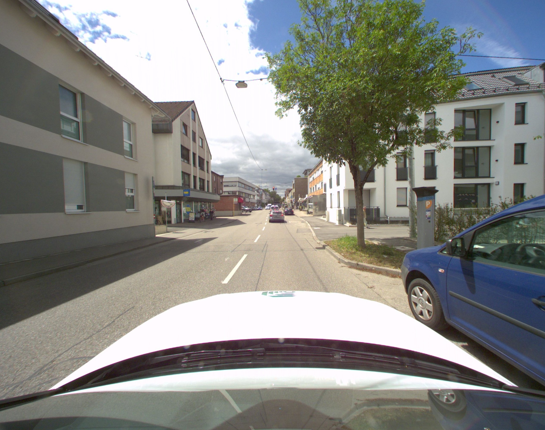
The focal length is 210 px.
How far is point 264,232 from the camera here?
15112 mm

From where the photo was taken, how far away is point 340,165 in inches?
289

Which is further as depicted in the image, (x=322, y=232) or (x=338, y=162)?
(x=322, y=232)

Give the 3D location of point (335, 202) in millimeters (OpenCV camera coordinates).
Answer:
(6551, -1271, 21506)

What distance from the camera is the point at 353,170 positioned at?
24.5 feet

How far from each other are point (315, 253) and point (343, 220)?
12862mm

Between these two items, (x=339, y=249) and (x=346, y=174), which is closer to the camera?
(x=339, y=249)

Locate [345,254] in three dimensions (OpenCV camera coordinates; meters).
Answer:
(2.35, 1.24, 6.67)

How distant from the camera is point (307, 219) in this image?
29315mm

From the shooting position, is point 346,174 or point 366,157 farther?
point 346,174

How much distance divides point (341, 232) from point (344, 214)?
591cm

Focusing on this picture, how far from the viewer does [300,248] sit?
336 inches

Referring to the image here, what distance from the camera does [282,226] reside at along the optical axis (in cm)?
2008

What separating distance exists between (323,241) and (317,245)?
1.70 ft

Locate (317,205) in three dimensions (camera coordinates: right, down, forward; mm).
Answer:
(7339, -1576, 33918)

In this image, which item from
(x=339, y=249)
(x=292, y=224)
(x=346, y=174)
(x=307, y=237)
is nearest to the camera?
(x=339, y=249)

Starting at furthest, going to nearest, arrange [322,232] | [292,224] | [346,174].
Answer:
[292,224] > [346,174] > [322,232]

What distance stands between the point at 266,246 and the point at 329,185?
56.0ft

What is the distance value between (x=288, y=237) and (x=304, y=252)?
14.2ft

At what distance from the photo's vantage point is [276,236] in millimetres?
12422

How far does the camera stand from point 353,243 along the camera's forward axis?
772 cm

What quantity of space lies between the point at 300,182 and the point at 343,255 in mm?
66702

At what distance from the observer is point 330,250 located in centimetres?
747
